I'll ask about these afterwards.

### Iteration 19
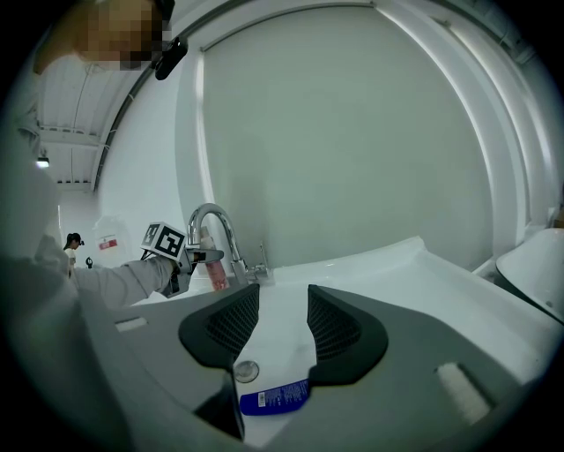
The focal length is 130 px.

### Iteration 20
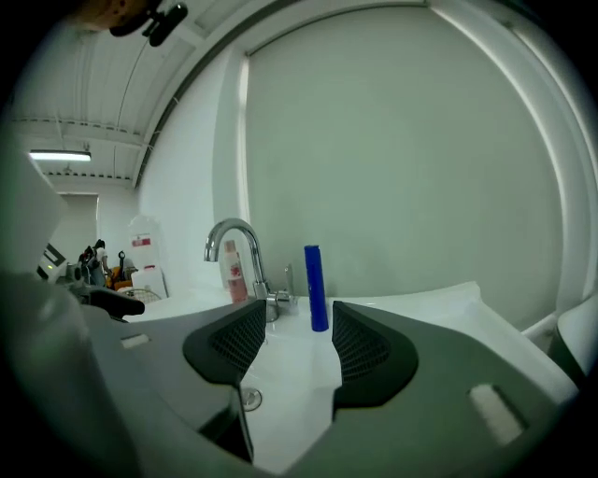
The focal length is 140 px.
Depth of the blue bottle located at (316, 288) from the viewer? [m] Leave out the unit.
0.257
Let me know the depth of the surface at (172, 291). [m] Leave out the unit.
0.842
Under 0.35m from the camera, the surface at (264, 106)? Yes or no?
No
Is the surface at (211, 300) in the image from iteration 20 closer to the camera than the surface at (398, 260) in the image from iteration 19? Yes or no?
No
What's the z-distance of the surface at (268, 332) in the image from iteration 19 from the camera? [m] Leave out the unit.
0.276
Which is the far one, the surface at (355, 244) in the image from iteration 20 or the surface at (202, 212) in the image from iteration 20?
surface at (202, 212) in the image from iteration 20
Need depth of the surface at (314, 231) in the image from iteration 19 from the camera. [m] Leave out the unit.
0.499
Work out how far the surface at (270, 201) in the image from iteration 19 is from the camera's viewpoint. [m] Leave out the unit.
0.530
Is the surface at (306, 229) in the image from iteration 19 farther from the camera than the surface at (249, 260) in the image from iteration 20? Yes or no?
No
